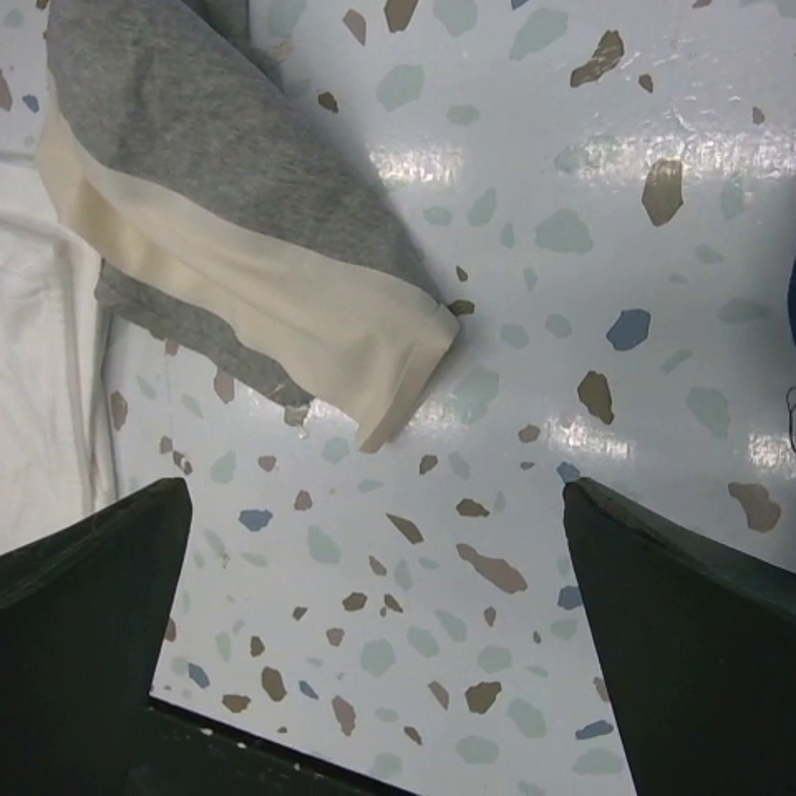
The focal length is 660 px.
Is the cloth seen at (x=246, y=247) closer to the image's right edge than to its left edge? -> no
Would someone who claims the cloth seen at (x=246, y=247) lies left of the image centre be mistaken? -> no
Would a gripper starting at the right edge of the image have less or more risk of hitting the grey fabric seen at (x=165, y=103) than one at the left edge? -> less
